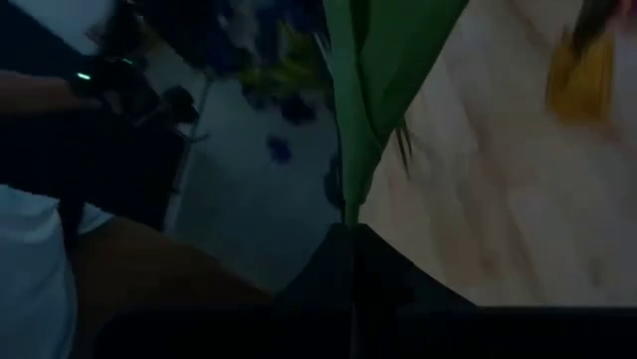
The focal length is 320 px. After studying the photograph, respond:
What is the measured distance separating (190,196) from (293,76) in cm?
229.8

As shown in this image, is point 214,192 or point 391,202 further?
point 214,192

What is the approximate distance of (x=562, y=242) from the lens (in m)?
0.338

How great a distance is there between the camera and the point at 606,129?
367 mm

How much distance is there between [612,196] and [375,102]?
0.377m

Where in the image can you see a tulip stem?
(350,150)

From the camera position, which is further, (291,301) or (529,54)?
(529,54)

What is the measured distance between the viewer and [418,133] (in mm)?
505

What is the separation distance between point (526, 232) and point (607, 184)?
0.311 feet

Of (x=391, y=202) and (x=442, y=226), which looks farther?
(x=391, y=202)

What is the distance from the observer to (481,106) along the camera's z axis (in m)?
0.467

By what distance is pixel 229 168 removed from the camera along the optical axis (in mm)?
2258

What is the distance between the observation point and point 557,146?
38.6 centimetres

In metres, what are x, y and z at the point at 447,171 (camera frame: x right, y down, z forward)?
(0.175, -0.015, 0.447)

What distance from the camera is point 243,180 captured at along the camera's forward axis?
2101 millimetres

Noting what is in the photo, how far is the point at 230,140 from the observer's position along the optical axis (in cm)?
242.8

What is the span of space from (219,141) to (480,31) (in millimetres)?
2249

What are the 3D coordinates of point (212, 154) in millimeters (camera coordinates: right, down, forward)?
(-831, -210, 2476)
